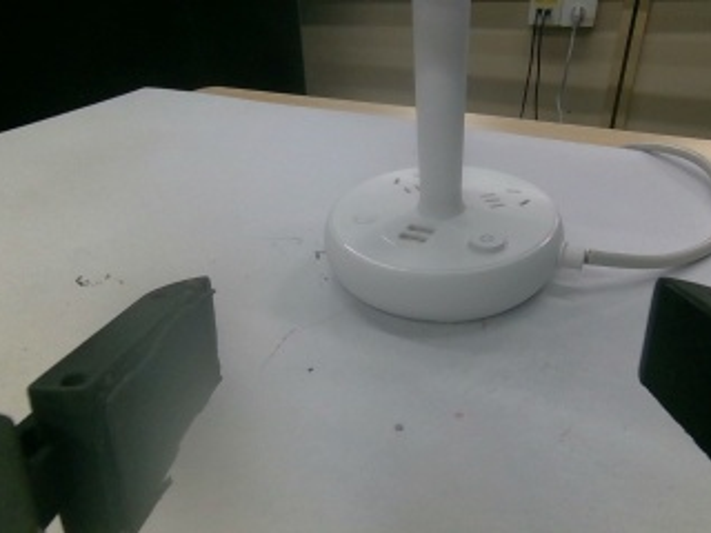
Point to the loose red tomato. I can't answer that: there isn't a loose red tomato in the photo.
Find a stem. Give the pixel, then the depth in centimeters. x=441, y=101, 20.0cm
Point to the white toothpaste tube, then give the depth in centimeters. I can't see the white toothpaste tube here.
